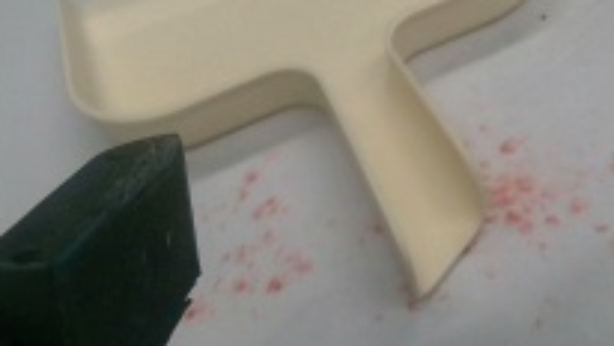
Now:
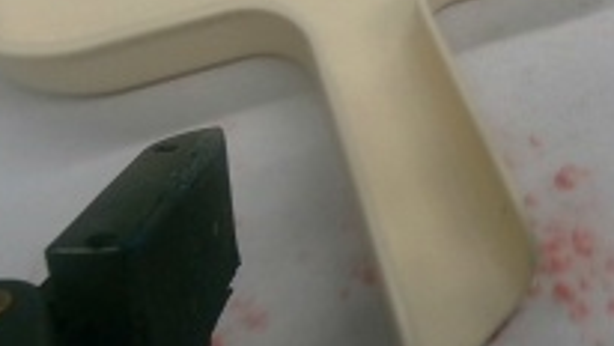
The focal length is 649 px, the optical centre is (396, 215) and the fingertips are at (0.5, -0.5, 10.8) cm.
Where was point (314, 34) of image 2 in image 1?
[324, 81]
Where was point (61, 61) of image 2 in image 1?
[162, 119]
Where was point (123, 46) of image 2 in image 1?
[202, 106]
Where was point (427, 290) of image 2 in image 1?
[419, 229]
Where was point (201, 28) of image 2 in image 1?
[251, 88]
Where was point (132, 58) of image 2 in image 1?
[208, 115]
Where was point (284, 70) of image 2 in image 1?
[310, 114]
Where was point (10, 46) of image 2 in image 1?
[125, 116]
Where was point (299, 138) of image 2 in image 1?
[323, 153]
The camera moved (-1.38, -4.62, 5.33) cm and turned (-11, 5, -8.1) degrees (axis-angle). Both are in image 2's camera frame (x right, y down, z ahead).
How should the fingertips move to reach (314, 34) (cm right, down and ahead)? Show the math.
Same point in image 1: (324, 81)
Lens distortion: small
Corrected for the turn = (324, 81) rotated by (11, -5, 8.1) degrees = (290, -72)
Parallax in y = -72 - 34 = -106 px
Pixels from centre = -72 - 215 = -287 px
Depth = (focal length * move down - pixels from centre * move ahead) / parallax = (649 * (-4.62) - (-287) * 5.33) / (-106) = (-2998.38 - (-1529.71)) / (-106) = -1468.67 / (-106) = 13.9 cm
Right of the camera = (x - centre x) * depth / focal length = (314 - 396) * 13.9 / 649 = -1.8 cm
Down from the camera = (y - centre y) * depth / focal length = (34 - 215) * 13.9 / 649 = -3.9 cm
From the fingertips = (right, down, depth) - fingertips = (-1.8, -3.9, 13.9) - (0.5, -0.5, 10.8) = (-2.3, -3.4, 3.1) cm
Between the fingers? no
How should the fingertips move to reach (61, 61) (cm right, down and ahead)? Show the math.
Same point in image 1: (162, 119)
Lens distortion: small
Corrected for the turn = (162, 119) rotated by (11, -5, 8.1) degrees = (108, -60)
Parallax in y = -60 - 61 = -121 px
Pixels from centre = -60 - 215 = -275 px
Depth = (focal length * move down - pixels from centre * move ahead) / parallax = (649 * (-4.62) - (-275) * 5.33) / (-121) = (-2998.38 - (-1465.75)) / (-121) = -1532.63 / (-121) = 12.7 cm
Right of the camera = (x - centre x) * depth / focal length = (61 - 396) * 12.7 / 649 = -6.6 cm
Down from the camera = (y - centre y) * depth / focal length = (61 - 215) * 12.7 / 649 = -3.0 cm
From the fingertips = (right, down, depth) - fingertips = (-6.6, -3.0, 12.7) - (0.5, -0.5, 10.8) = (-7.1, -2.5, 1.9) cm
Between the fingers? no
